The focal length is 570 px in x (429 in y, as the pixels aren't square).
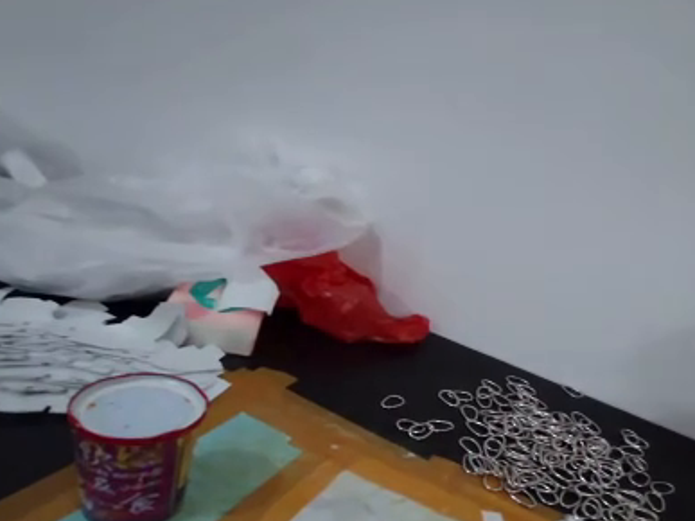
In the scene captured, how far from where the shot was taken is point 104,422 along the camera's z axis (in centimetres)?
31.9

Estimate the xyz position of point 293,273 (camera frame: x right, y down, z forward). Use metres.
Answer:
(-0.060, 0.021, 0.663)

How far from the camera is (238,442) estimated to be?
0.466 m

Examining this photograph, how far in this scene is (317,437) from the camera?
1.592 feet

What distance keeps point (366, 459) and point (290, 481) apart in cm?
7.2

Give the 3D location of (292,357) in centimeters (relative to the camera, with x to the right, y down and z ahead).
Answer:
(-5.8, 13.7, 60.0)

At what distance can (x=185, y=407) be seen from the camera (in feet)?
1.114

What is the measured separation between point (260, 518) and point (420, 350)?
33.7 centimetres

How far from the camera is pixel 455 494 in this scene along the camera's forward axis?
43.9cm

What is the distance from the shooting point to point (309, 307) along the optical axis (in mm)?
649

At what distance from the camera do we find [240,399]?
20.79 inches

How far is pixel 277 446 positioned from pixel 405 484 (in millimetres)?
117

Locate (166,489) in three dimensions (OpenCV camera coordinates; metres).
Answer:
(-0.116, 0.193, 0.351)

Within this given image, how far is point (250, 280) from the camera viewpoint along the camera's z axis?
0.622m

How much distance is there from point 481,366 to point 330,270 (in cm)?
24.2

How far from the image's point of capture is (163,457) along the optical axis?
1.088 ft
